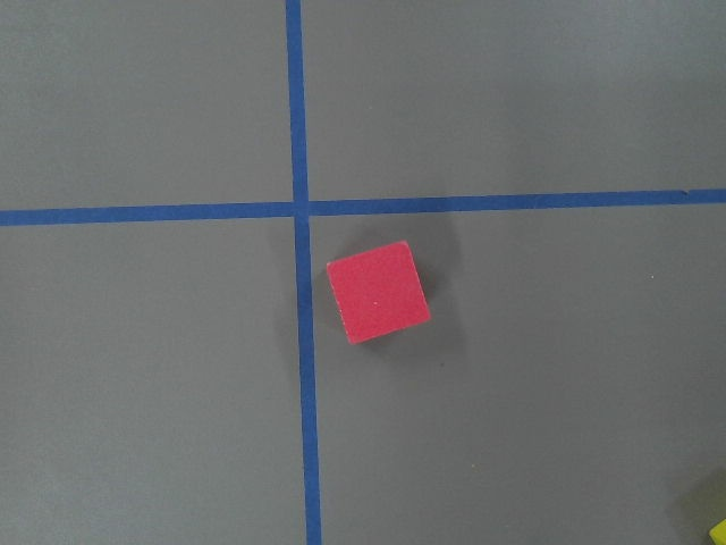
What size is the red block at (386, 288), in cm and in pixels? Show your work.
True size: about 4.8 cm
Opposite edges: (338, 304), (418, 279)
Apparent size = sqrt((418 - 338)^2 + (304 - 279)^2) = 84 px
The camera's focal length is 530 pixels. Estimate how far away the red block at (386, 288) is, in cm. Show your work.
Depth = focal length * true size / apparent size = 530 * 4.8 / 84 = 30.3 cm
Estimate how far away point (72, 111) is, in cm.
33.8
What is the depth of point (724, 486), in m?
0.37
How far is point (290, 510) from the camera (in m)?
0.35
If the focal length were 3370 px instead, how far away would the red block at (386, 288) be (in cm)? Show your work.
Depth = focal length * true size / apparent size = 3370 * 4.8 / 84 = 192.6 cm
